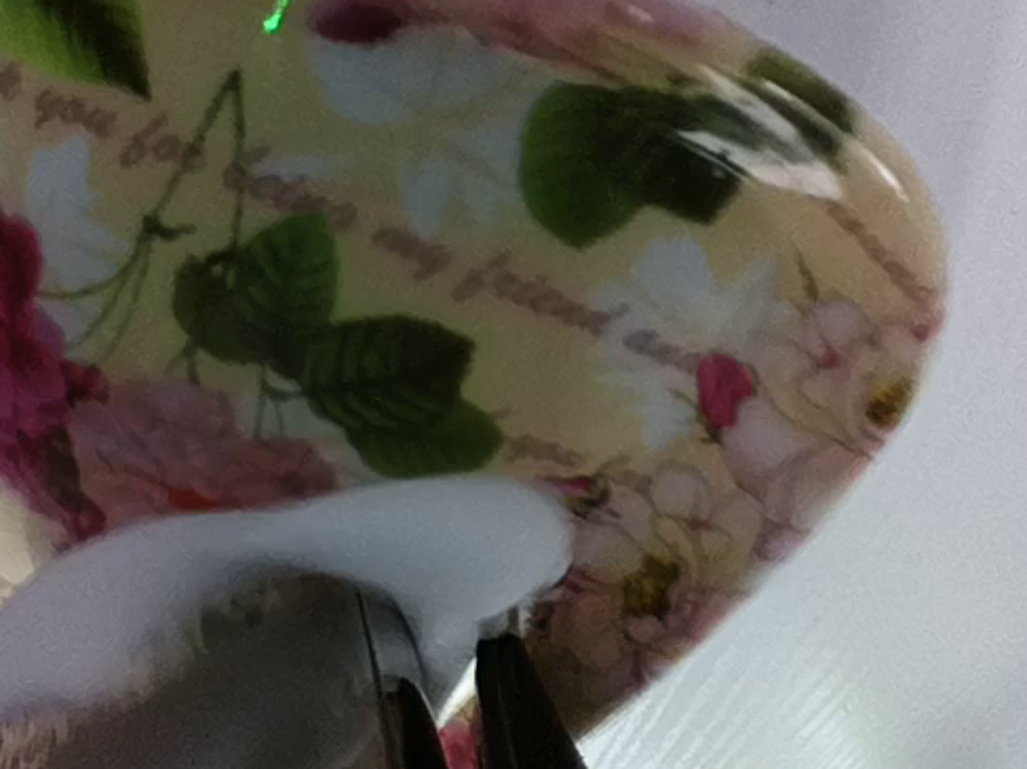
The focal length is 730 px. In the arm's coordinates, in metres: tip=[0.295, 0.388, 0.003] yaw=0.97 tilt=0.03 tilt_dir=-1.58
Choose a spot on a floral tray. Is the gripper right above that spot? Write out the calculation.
Floral tray: pixel (241, 169)
Spot straight below the gripper: (465, 659)
Error right in the picture ≈ -0.021 m
Error up in the picture ≈ 0.069 m
Picture right, in the arm's axes = (cos(yaw), sin(yaw)) = (cos(0.97), sin(0.97)) = (0.565, 0.825)
Picture up, in the arm's axes = (-sin(yaw), cos(yaw)) = (-0.825, 0.565)
Move = error right · picture right + error up · picture up = -0.021 · (0.565, 0.825) + 0.069 · (-0.825, 0.565) = (-0.069, 0.022) m
New position = tip + move = (0.295, 0.388) + (-0.069, 0.022) = (0.226, 0.410) m
Length of the move = √((-0.069)² + 0.022²) = 0.072 m
Lined up (within 0.02 m)? 0.072 ≥ 0.02, so no
